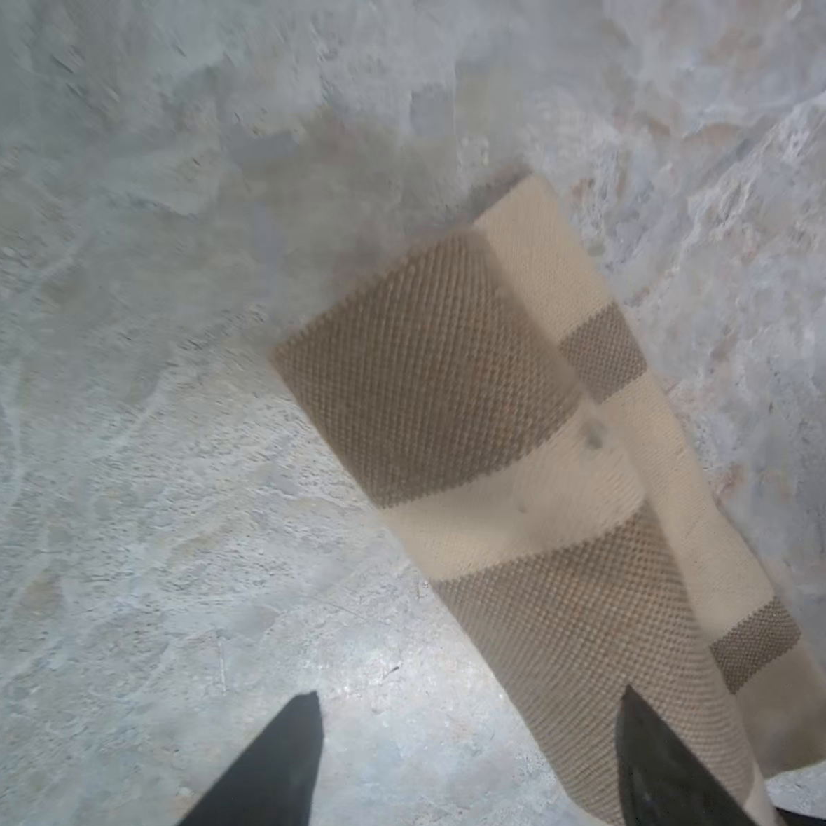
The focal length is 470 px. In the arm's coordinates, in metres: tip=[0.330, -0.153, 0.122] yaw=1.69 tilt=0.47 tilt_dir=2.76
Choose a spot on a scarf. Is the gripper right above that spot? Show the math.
Scarf: pixel (471, 407)
Going straight down, the gripper lands at: (430, 583)
Offset right in the image ≈ 0.009 m
Offset up in the image ≈ 0.054 m
Image right, in the arm's axes = (cos(yaw), sin(yaw)) = (cos(1.69), sin(1.69)) = (-0.119, 0.993)
Image up, in the arm's axes = (-sin(yaw), cos(yaw)) = (-0.993, -0.119)
Move = offset right · image right + offset up · image up = 0.009 · (-0.119, 0.993) + 0.054 · (-0.993, -0.119) = (-0.055, 0.003) m
Target = tip + move = (0.330, -0.153) + (-0.055, 0.003) = (0.275, -0.150) m
Length of the move = √((-0.055)² + 0.003²) = 0.055 m
Lined up (within 0.02 m)? 0.055 ≥ 0.02, so no
